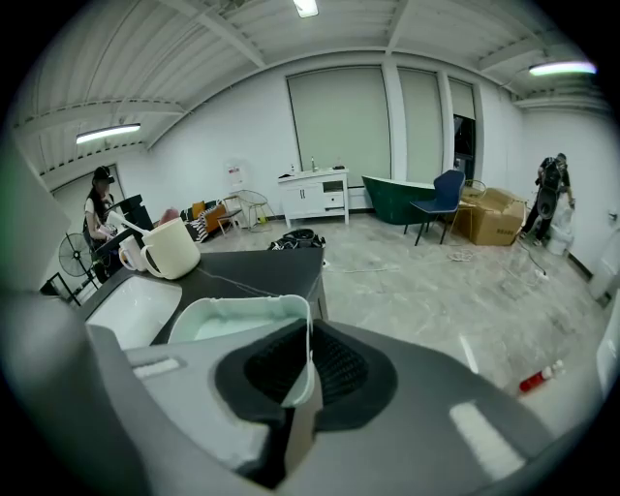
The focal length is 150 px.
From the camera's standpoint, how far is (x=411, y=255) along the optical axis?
1.340m

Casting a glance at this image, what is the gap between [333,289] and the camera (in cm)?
113.3

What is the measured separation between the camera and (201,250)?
2.131 metres

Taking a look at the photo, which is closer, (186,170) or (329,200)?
(329,200)

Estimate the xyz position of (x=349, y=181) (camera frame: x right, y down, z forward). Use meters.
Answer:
(0.655, -1.180, 2.437)

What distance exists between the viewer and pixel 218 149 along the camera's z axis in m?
2.260

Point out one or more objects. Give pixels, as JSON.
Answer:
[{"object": "tray", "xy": [236, 318]}]

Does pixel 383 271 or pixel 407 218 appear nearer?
pixel 383 271

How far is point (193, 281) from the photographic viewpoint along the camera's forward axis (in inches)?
8.01

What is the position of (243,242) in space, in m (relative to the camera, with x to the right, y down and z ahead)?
(-1.070, -0.077, 2.142)

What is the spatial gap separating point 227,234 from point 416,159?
12.191 feet

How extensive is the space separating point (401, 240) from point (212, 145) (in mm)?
3680

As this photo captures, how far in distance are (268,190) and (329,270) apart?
6.754ft

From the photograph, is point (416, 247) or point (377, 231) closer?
point (416, 247)

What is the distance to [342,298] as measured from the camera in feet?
3.400

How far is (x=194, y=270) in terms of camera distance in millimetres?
230

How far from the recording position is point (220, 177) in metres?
2.549

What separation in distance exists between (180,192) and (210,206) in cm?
116.3
